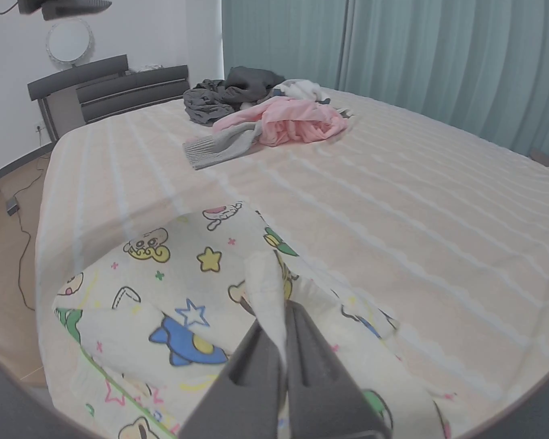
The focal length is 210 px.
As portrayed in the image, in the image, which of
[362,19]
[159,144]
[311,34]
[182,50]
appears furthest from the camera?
[182,50]

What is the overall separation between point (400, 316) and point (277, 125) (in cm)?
40.5

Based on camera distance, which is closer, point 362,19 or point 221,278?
point 221,278

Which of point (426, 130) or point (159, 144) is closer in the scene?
point (159, 144)

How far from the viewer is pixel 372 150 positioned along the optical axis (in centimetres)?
44.9

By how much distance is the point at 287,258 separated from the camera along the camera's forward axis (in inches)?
6.94

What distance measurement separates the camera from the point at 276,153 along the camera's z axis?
40.9cm

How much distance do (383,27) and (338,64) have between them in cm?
42.3

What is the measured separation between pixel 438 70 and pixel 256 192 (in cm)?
141.8

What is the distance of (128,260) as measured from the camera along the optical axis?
16.1cm

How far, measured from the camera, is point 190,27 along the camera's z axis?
1.583 meters

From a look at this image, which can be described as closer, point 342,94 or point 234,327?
point 234,327

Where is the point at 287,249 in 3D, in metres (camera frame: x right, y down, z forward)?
(0.012, 0.027, 0.186)

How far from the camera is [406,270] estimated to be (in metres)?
0.211

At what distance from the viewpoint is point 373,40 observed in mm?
1000

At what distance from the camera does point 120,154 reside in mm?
413

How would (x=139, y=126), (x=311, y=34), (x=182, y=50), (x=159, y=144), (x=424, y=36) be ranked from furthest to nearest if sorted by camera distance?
(x=182, y=50), (x=311, y=34), (x=424, y=36), (x=139, y=126), (x=159, y=144)

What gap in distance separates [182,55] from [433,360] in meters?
2.780

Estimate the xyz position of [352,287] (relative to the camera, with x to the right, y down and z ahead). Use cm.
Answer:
(7.8, 7.0, 19.9)

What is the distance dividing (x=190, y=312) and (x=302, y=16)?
78.43 inches

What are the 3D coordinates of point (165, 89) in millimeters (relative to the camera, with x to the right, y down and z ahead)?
(-1175, -1358, 1803)

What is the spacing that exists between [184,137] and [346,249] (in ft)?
1.536

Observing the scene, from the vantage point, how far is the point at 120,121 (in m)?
0.631
